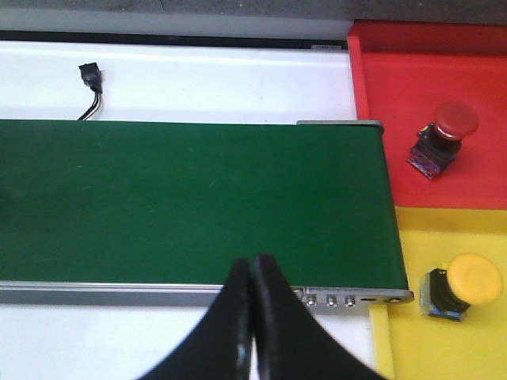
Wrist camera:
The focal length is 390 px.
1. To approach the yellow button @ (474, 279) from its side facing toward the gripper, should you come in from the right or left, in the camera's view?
Left.
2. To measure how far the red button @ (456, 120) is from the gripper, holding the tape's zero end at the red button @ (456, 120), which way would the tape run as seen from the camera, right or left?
Left.
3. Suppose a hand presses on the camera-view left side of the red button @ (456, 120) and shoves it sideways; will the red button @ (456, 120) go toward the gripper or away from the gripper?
Away from the gripper.
